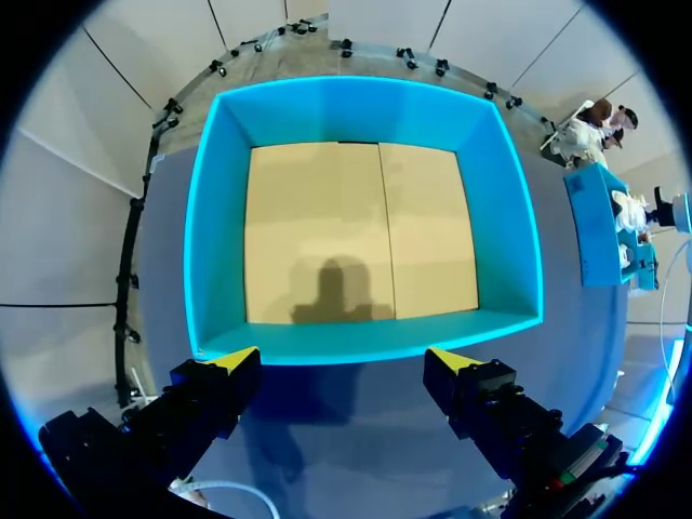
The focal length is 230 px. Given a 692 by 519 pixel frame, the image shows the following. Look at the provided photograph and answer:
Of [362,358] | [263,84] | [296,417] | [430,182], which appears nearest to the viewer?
[362,358]

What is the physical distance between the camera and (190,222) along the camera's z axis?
6.99 inches

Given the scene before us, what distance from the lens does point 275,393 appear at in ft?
0.978

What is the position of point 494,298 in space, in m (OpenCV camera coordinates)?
(0.222, 0.050, 0.282)

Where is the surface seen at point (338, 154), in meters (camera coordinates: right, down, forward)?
(-0.008, -0.174, 0.331)

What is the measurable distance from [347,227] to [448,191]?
180 millimetres

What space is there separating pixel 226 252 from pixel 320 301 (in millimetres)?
141

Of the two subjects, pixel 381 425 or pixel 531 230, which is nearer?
pixel 531 230

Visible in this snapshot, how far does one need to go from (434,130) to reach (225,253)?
0.347m

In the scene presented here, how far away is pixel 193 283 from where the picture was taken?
17.5 cm

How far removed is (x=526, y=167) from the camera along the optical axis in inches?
14.37

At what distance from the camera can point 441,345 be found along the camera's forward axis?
179 millimetres

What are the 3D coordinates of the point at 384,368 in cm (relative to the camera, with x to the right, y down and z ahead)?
(5.9, 15.2, 31.0)

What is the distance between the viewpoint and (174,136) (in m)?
1.124

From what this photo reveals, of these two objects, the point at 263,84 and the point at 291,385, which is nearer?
the point at 263,84

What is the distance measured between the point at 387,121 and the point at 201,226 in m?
0.280

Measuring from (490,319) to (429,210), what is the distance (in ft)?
0.612

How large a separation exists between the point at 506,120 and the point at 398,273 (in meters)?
2.065

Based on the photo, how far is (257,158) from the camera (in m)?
0.324

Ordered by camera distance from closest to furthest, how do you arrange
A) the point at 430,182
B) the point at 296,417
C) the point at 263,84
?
the point at 263,84 → the point at 296,417 → the point at 430,182

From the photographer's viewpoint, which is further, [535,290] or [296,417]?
[296,417]

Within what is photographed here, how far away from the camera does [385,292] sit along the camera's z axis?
1.041 ft

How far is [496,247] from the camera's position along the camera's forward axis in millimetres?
272
